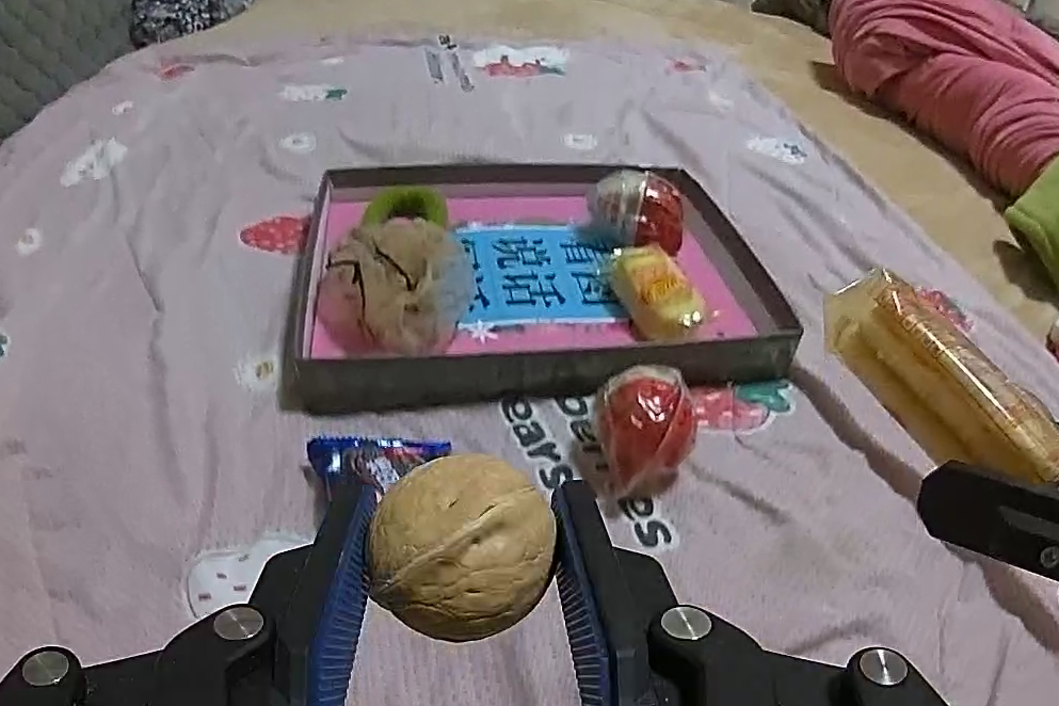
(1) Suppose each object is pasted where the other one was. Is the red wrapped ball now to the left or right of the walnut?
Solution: Left
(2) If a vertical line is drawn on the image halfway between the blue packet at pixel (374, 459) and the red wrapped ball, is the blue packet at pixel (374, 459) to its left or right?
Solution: Left
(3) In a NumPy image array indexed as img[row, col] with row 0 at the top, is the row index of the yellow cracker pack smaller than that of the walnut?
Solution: Yes
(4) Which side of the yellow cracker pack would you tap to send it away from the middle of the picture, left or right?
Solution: Left
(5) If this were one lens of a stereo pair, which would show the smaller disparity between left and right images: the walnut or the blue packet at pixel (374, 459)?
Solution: The blue packet
